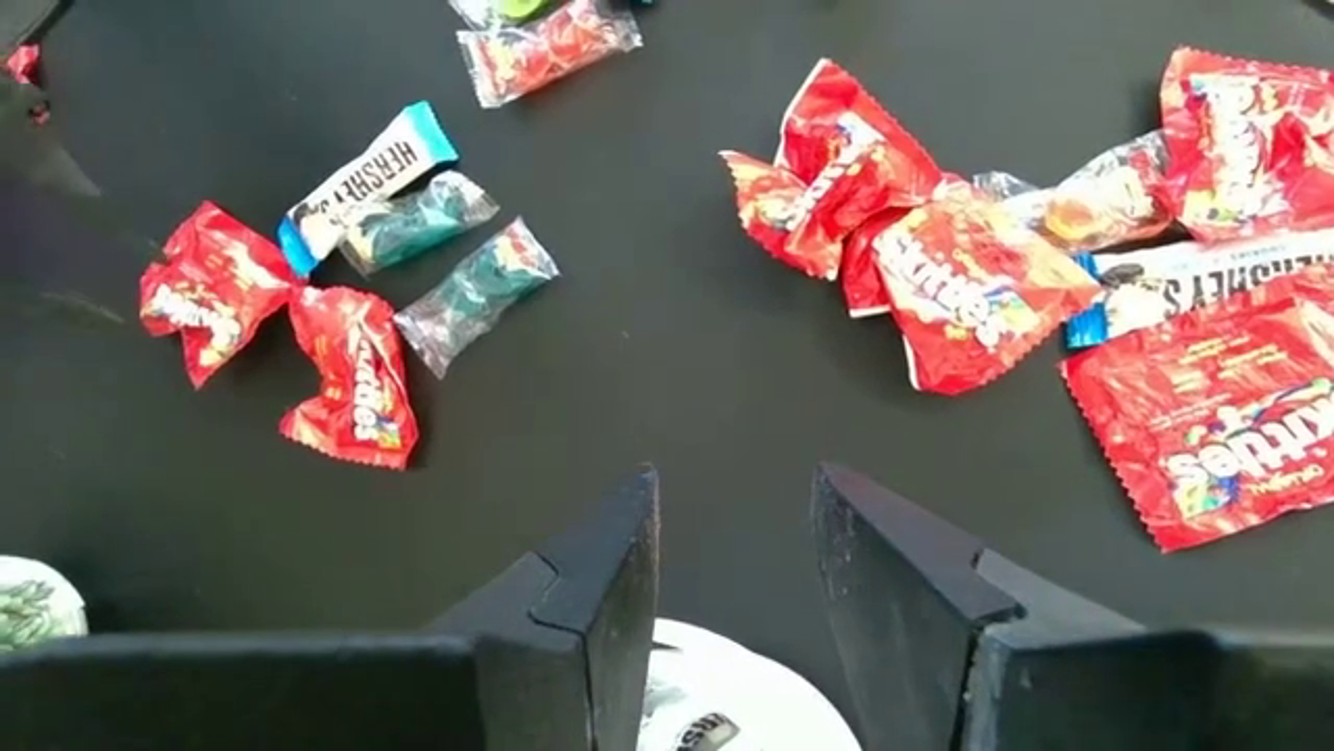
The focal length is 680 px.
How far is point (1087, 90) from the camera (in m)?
0.256
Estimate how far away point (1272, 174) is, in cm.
22.3
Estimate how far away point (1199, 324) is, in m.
0.229
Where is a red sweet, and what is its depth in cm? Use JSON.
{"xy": [211, 293], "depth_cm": 31.5}
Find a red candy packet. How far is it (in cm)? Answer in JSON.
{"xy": [355, 424], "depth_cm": 29.4}
